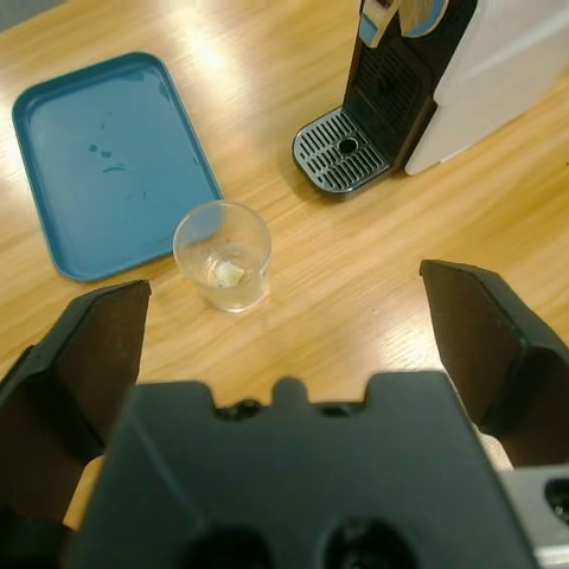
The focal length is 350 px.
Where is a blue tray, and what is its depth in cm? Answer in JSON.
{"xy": [113, 157], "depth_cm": 36.7}
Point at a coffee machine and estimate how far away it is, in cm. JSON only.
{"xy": [445, 70], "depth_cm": 23.7}
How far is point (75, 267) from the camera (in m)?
0.339
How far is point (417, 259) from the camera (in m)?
0.349
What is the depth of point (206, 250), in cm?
32.8
